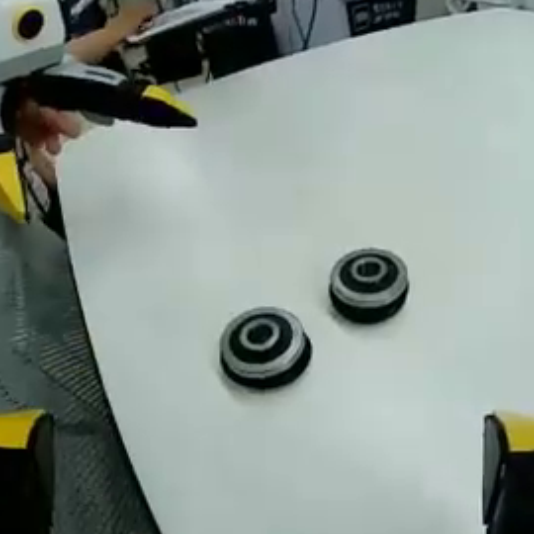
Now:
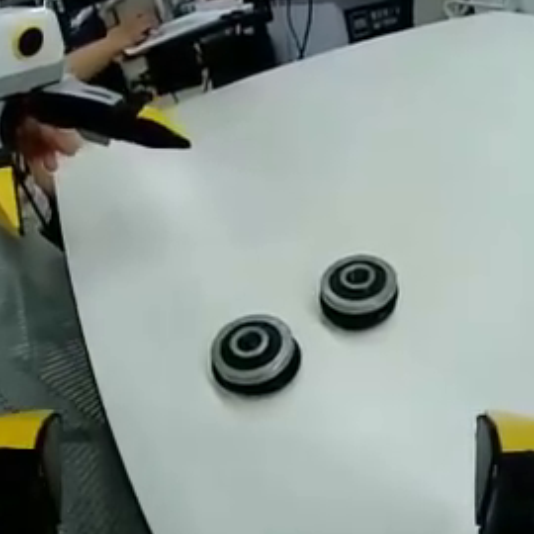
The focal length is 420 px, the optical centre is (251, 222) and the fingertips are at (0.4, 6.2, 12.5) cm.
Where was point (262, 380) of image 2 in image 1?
[272, 374]
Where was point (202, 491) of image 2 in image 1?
[210, 486]
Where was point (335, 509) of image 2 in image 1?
[346, 507]
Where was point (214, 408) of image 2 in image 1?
[222, 401]
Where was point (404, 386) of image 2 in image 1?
[414, 382]
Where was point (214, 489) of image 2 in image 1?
[223, 484]
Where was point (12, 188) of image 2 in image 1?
[16, 174]
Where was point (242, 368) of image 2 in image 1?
[252, 362]
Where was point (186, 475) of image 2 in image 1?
[194, 470]
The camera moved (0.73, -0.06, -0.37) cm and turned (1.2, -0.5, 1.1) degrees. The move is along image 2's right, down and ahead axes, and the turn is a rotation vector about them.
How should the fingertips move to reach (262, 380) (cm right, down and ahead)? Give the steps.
In image 1: (272, 374)
Lens distortion: small
Without the rotation = (272, 374) rotated by (-1.2, 0.5, -1.1) degrees = (279, 384)
Shift in x = 279 - 262 = 17 px
Pixels from centre = 279 - 251 = 28 px
Depth = (focal length · move right - pixels from centre · move ahead) / shift = (420 · 0.73 - 28 · (-0.37)) / 17 = (306.6 - (-10.36)) / 17 = 316.96 / 17 = 18.6 cm
Right of the camera ≈ 0.5 cm
Down from the camera ≈ 7.4 cm
From the fingertips = (right, down, depth) - fingertips = (0.5, 7.4, 18.6) - (0.4, 6.2, 12.5) = (0.1, 1.2, 6.1) cm
Is that point where the fingertips would close? no
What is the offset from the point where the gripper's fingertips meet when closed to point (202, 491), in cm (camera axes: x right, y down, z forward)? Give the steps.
In image 1: (210, 486)
Lens distortion: too large to triangulate
Estimated depth ≈ 15.6 cm
Right of the camera ≈ -2.2 cm
Down from the camera ≈ 11.8 cm
From the fingertips = (right, down, depth) - fingertips = (-2.2, 11.8, 15.6) - (0.4, 6.2, 12.5) = (-2.6, 5.6, 3.1) cm
Is that point where the fingertips would close? no
